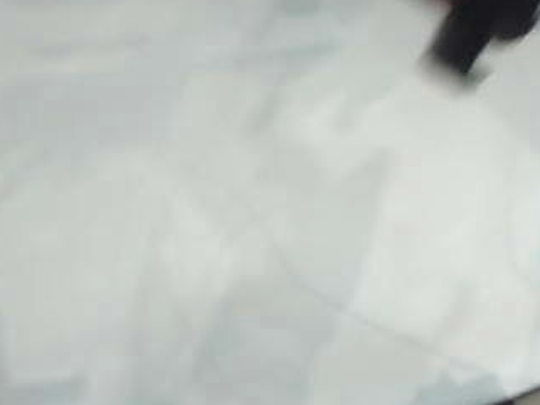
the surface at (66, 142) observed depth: 15.3 in
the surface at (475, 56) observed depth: 10.3 in
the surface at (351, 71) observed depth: 18.2 in
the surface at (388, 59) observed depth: 18.5 in
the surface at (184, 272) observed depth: 19.3 in
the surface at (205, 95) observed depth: 16.3 in
